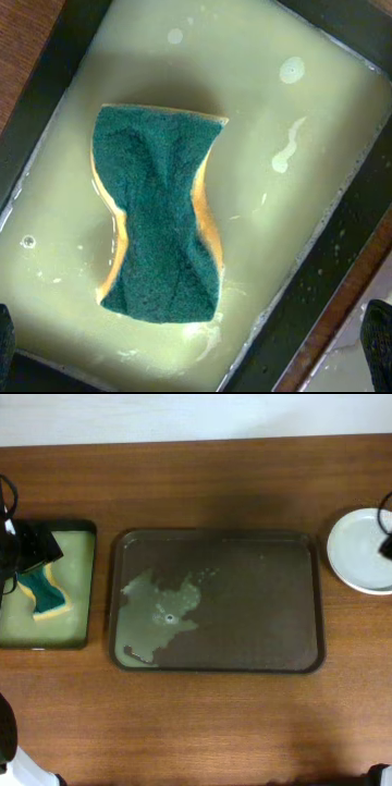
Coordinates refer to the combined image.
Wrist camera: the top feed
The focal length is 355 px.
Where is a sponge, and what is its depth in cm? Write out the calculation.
Location: (159, 212)
Endpoints: (152, 323), (160, 107)
Size in pixels = √((160 - 152)² + (323 - 107)²) = 216 px
Physical size ≈ 11.5 cm
Depth = focal length · physical size / size in pixels = 355 · 11.5 / 216 = 18.9 cm
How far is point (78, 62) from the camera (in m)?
0.195
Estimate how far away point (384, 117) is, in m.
0.215
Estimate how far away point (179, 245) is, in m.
0.188
